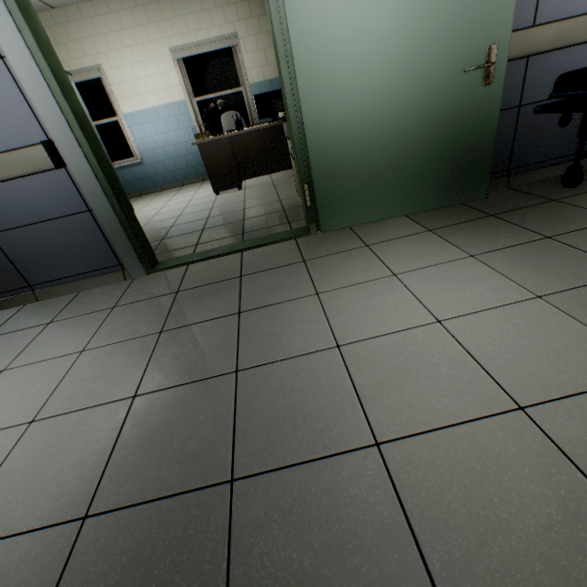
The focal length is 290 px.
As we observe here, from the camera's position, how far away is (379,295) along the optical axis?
1.69 meters

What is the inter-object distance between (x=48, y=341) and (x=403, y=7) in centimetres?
319

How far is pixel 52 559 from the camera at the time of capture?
35.0 inches

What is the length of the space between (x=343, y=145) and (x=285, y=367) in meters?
1.76

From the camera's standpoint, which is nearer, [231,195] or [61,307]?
[61,307]

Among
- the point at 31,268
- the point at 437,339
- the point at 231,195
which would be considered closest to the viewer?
the point at 437,339

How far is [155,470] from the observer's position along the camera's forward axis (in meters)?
1.07

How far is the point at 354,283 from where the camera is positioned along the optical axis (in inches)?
72.8

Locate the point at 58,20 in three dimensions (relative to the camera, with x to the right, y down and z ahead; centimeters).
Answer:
(-424, -492, 529)

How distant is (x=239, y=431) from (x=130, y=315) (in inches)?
54.9

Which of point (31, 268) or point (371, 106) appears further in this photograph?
point (31, 268)

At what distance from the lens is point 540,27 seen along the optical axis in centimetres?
209

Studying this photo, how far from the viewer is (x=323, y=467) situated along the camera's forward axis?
96cm

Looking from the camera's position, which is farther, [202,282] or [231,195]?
[231,195]

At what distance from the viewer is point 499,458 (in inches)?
34.6

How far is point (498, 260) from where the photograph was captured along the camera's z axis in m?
1.75

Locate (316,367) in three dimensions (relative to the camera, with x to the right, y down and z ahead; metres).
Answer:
(0.11, 0.33, 1.33)

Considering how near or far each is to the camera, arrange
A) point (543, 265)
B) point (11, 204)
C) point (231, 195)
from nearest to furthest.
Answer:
1. point (543, 265)
2. point (11, 204)
3. point (231, 195)

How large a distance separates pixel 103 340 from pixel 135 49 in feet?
21.3

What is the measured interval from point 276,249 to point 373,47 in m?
1.55

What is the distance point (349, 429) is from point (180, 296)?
1.61 meters

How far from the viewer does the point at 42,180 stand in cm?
220

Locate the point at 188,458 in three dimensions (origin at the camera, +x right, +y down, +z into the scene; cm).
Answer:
(-39, 61, 108)
